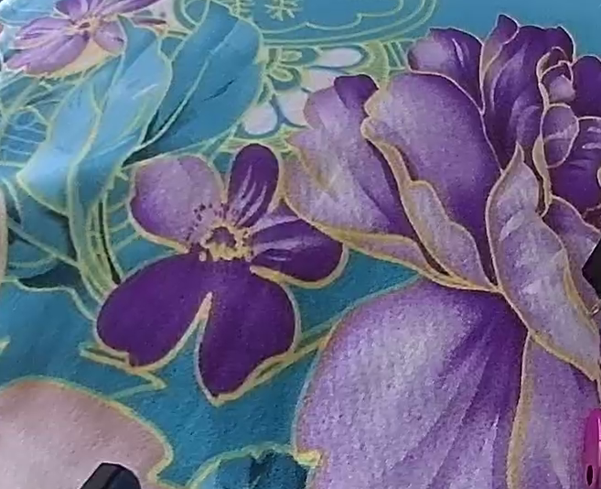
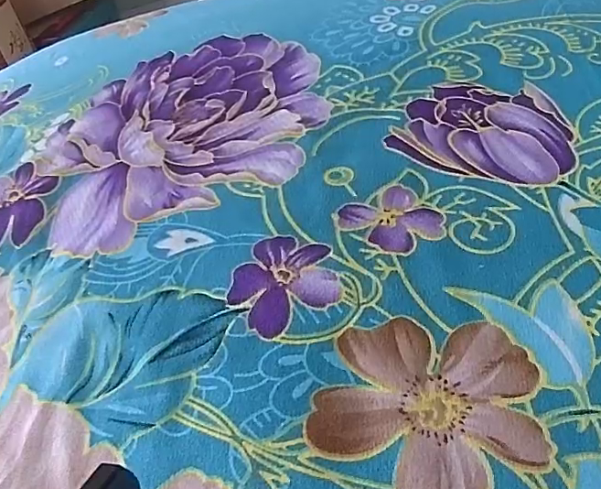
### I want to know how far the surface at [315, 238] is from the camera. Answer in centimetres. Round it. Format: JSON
{"value_cm": 23}

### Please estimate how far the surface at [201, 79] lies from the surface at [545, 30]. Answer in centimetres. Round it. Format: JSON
{"value_cm": 23}

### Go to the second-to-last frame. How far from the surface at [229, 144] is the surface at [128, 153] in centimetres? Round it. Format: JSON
{"value_cm": 3}

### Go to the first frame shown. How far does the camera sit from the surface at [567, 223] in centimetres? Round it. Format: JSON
{"value_cm": 15}

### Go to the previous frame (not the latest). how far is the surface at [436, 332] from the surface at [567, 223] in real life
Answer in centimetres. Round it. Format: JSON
{"value_cm": 6}

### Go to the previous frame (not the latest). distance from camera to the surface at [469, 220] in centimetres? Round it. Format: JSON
{"value_cm": 15}

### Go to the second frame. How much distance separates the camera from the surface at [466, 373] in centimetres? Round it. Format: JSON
{"value_cm": 17}

